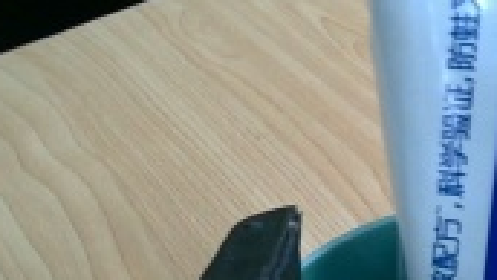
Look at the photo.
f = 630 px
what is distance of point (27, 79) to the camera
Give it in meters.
0.399 meters
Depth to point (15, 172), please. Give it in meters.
0.331 meters
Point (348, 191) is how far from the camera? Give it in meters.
0.270 meters
